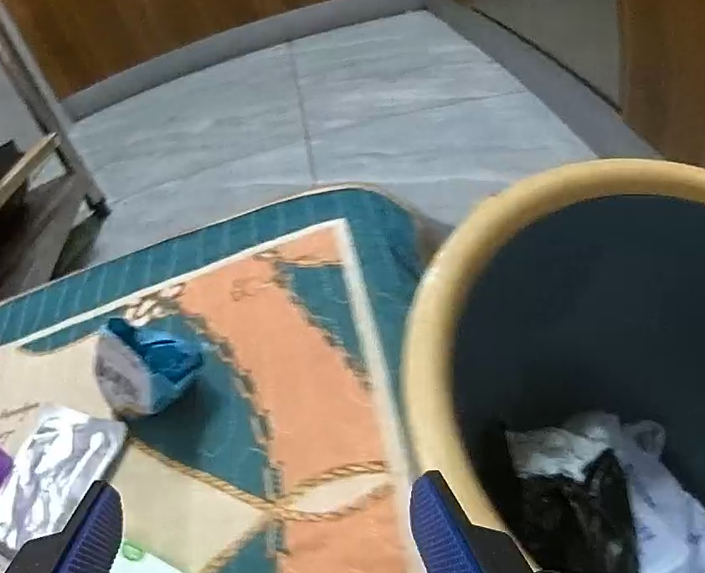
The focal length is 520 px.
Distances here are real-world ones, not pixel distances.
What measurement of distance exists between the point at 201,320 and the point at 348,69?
1043mm

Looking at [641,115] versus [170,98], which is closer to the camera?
[641,115]

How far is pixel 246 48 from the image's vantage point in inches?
57.53

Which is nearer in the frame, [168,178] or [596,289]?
[596,289]

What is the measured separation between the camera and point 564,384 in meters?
0.317

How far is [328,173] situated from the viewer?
83.0cm

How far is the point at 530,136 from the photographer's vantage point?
795 mm

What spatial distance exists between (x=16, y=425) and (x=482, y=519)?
0.270 m

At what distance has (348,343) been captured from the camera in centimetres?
24.0

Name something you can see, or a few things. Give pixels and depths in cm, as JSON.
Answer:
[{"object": "bin", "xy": [435, 304], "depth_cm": 20.7}]

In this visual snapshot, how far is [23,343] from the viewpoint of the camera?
30.8 cm

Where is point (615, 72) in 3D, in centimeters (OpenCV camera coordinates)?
(35.0, -28.5, 57.0)

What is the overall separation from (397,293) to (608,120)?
573 millimetres

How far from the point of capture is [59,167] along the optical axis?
869 millimetres

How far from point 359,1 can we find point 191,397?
1.504m

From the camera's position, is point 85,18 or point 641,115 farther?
point 85,18

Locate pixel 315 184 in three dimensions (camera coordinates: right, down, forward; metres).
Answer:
(-0.056, -0.163, 0.813)

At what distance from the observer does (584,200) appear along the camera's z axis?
10.00 inches
